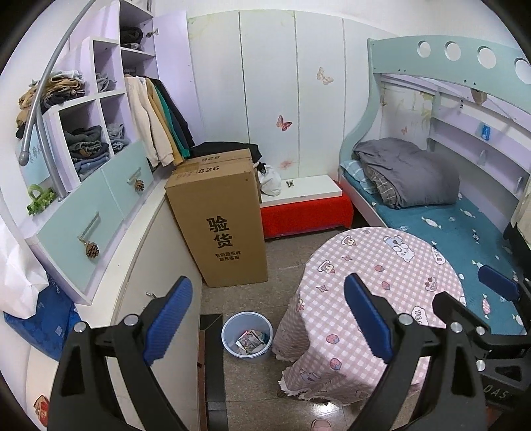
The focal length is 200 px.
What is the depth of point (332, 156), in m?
1.643
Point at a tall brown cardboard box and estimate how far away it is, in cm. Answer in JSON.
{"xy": [212, 196], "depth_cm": 93.5}
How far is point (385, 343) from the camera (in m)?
0.060
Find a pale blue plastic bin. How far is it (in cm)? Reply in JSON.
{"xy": [240, 322], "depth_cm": 96.6}
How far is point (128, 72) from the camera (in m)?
0.812
